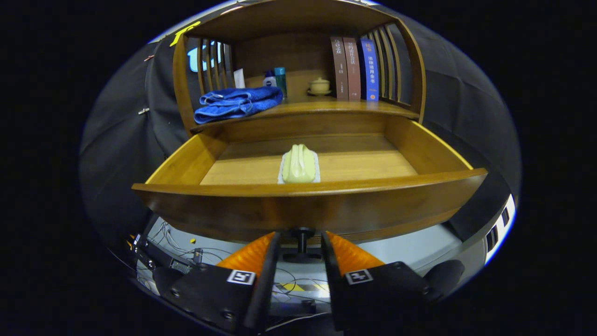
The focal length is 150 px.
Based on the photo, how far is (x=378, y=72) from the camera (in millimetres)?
305

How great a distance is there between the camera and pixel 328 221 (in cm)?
13.3

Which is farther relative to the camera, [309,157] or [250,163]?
[250,163]

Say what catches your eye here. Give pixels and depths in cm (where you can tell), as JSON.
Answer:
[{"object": "countertop", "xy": [326, 108], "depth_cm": 26.3}, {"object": "dark knob", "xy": [302, 242], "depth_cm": 13.2}, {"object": "pale green tissue pack", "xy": [299, 164], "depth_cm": 25.1}, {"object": "wooden cabinet", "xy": [298, 28]}, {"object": "folded blue towel", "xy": [237, 102], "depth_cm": 26.3}, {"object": "small cup", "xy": [319, 86], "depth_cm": 42.1}]

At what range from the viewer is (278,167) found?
1.048 feet

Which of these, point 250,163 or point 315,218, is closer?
point 315,218

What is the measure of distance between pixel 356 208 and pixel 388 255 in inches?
21.93

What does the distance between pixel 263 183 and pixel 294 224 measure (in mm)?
166

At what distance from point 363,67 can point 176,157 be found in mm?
540

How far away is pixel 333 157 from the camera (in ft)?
1.09

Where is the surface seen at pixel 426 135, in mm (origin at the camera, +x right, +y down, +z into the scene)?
(242, -87, 213)

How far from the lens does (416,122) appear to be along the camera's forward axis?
25.0 cm

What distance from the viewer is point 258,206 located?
0.12 m

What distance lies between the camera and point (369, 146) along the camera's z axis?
1.174 feet

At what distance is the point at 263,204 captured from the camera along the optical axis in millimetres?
117

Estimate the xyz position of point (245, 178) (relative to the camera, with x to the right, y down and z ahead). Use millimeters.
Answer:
(-118, 10, 302)

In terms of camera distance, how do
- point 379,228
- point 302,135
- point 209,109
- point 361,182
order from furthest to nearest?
point 302,135
point 209,109
point 379,228
point 361,182

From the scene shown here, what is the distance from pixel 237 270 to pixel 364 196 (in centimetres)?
10.6
